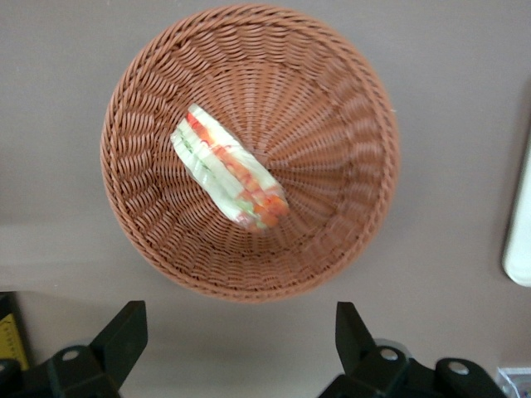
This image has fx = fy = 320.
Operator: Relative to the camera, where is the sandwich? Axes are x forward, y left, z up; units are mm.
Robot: [262, 32, 22]
